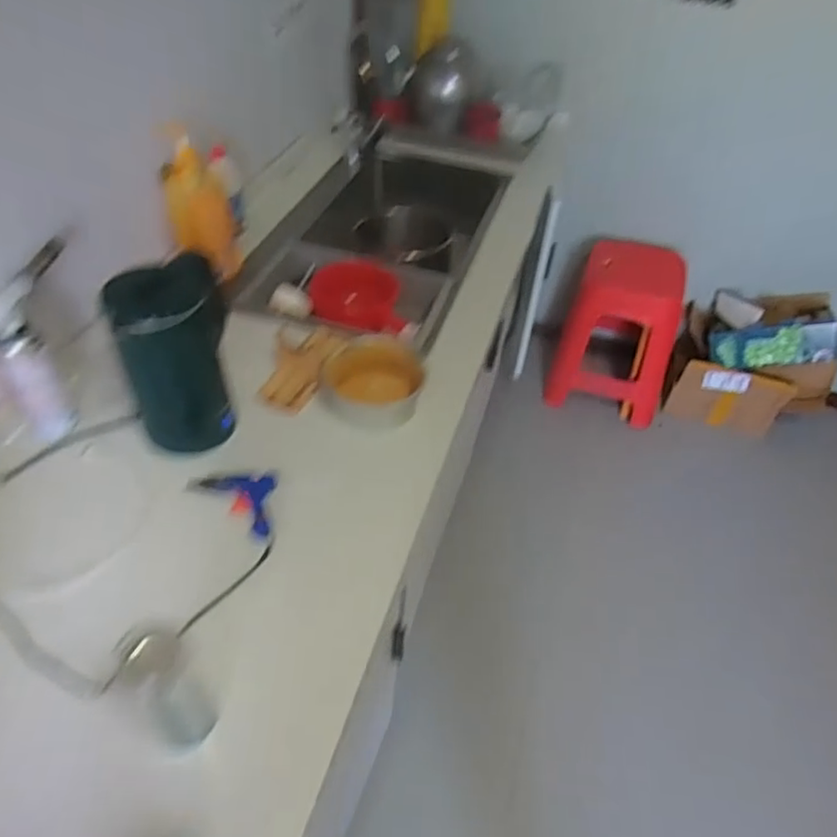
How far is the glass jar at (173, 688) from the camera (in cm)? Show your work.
Endpoints: (128, 634), (209, 735)
Actual size ≈ 13.0 cm
Apparent size = √((209 - 128)² + (735 - 634)²) = 129 px
Focal length ≈ 640 px
Distance from the camera = focal length · actual size / apparent size = 640 · 13.0 / 129 = 64.5 cm
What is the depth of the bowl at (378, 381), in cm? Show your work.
Endpoints: (319, 381), (425, 381)
Actual size ≈ 17.5 cm
Apparent size = 425 - 319 = 106 px
Distance from the camera = focal length · actual size / apparent size = 640 · 17.5 / 106 = 105.7 cm
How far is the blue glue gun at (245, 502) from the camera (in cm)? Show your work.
Endpoints: (187, 486), (277, 486)
Actual size ≈ 12.7 cm
Apparent size = 277 - 187 = 90 px
Distance from the camera = focal length · actual size / apparent size = 640 · 12.7 / 90 = 90.3 cm
